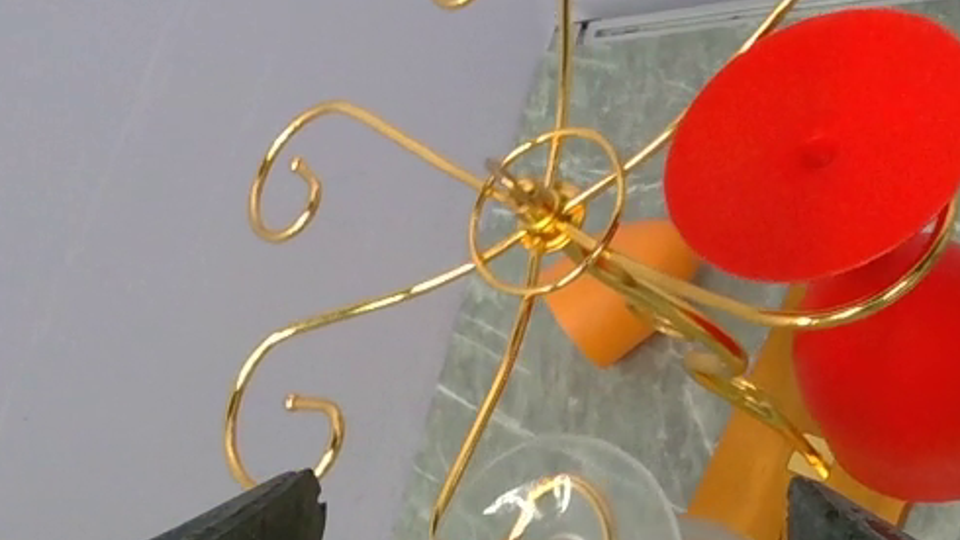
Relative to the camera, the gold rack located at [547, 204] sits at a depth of 25.8 cm.
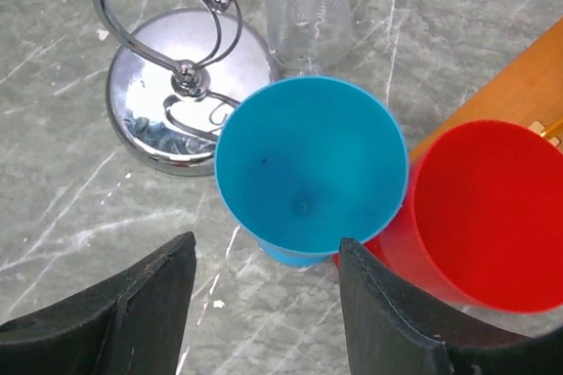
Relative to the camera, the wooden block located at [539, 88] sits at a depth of 36.0 cm.
